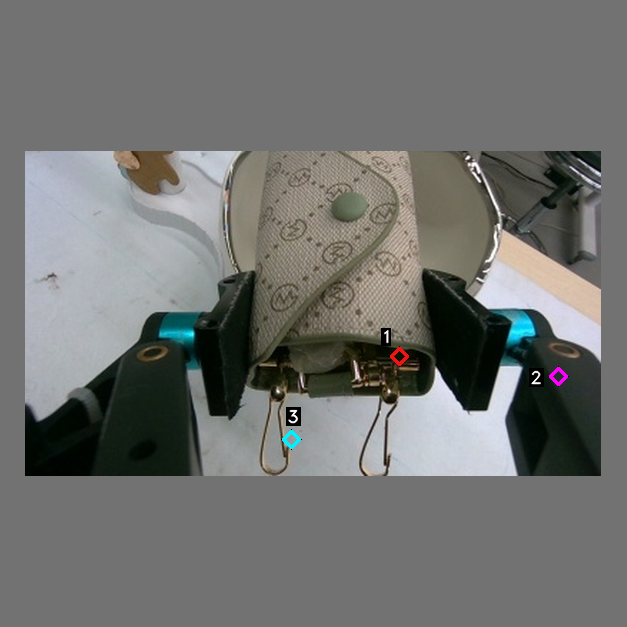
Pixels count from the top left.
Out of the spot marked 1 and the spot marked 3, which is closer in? The spot marked 1.
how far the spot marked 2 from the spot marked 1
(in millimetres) ~40 mm.
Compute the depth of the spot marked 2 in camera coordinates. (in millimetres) ~63 mm.
